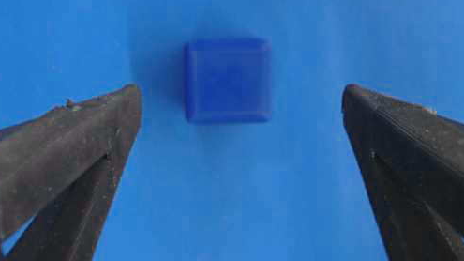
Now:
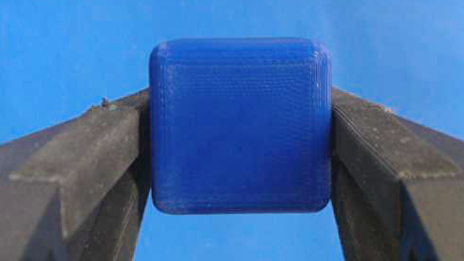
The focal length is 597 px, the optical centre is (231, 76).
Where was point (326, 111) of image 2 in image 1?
moved
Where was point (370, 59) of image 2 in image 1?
[381, 58]
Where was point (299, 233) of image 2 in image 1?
[300, 245]
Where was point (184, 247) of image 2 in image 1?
[177, 260]
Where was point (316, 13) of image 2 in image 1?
[321, 7]
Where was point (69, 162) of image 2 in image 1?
on the gripper
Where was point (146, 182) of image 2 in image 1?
on the gripper
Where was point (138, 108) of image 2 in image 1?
on the gripper
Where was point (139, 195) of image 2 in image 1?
on the gripper
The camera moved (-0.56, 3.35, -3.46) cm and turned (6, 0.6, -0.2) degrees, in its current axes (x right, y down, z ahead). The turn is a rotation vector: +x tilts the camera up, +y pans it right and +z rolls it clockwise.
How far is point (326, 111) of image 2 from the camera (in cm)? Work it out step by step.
Same point in image 1: it moved, so can't triangulate
Estimated depth: about 13.9 cm
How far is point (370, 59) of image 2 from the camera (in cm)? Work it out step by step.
Same point in image 1: (381, 58)
Lens distortion: small
With the camera's turn undone = (381, 58) rotated by (-6, -0.6, 0.2) degrees = (375, 121)
Shift in y = 121 - 59 = 62 px
Pixels from centre = 121 - 76 = 45 px
Depth = (focal length * move down - pixels from centre * move ahead) / shift = (597 * 3.35 - 45 * (-3.46)) / 62 = (1999.95 - (-155.7)) / 62 = 2155.65 / 62 = 34.8 cm
